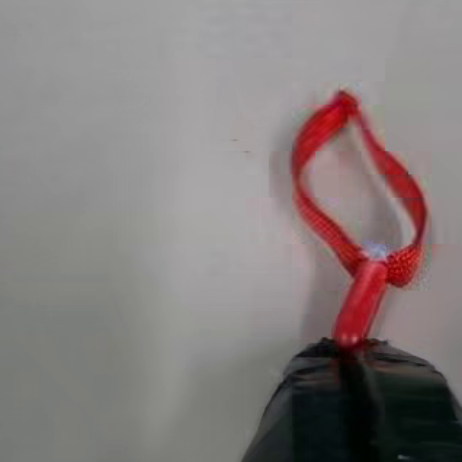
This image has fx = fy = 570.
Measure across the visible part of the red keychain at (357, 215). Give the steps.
Physical size ≈ 2.5 cm
Endpoints: (312, 228), (423, 198)
Size in the image = sqrt((423 - 312)^2 + (228 - 198)^2) = 115 px
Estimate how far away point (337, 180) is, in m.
0.124
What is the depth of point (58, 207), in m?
0.122
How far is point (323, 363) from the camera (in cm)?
8.5
